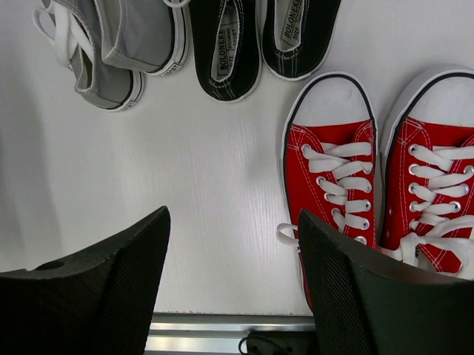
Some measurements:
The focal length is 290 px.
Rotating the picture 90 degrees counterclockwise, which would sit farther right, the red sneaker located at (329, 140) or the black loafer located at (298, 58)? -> the red sneaker
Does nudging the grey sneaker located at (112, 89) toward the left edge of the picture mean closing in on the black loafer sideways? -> no
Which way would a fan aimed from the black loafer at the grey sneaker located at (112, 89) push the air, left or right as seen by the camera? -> left
